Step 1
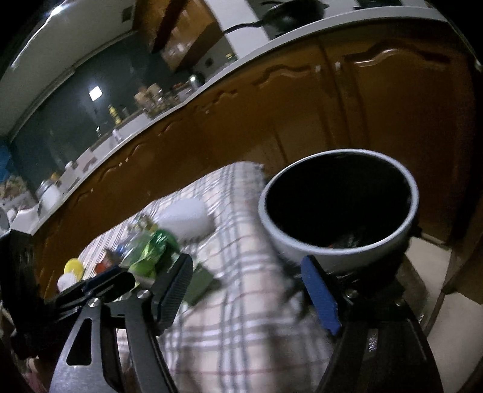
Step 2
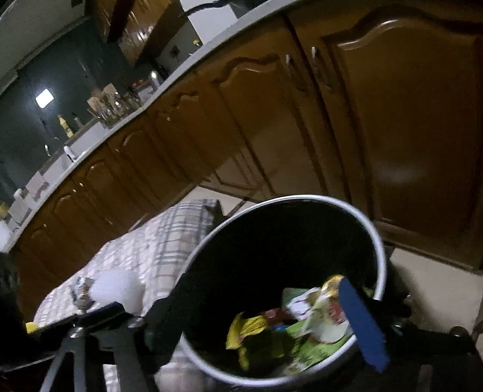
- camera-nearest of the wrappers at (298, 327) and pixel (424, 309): wrappers at (298, 327)
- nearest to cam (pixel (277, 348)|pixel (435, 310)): pixel (277, 348)
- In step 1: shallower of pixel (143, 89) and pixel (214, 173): pixel (214, 173)
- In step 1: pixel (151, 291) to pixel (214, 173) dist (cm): 40
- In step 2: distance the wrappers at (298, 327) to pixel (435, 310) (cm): 53
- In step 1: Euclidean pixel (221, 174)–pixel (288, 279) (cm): 30
